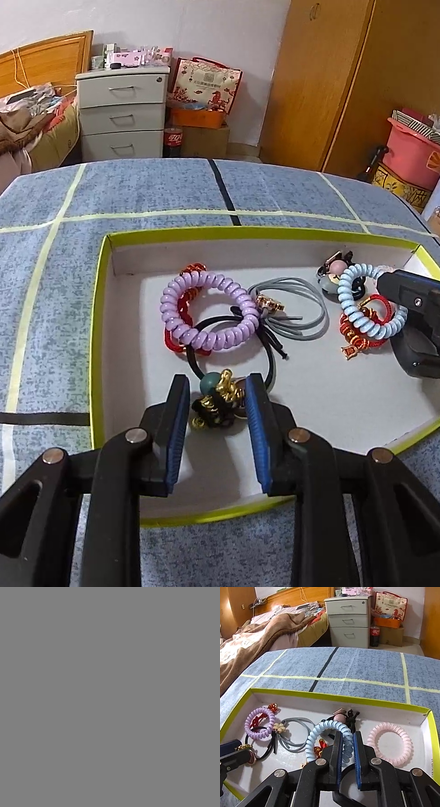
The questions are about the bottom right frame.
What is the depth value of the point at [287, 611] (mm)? 1276 millimetres
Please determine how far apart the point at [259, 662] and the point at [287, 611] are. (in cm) 133 centimetres
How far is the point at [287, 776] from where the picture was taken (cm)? 7 centimetres
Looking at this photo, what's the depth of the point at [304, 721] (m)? 0.17 metres
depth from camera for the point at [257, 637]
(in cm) 90 centimetres
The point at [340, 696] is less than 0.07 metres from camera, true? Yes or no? No
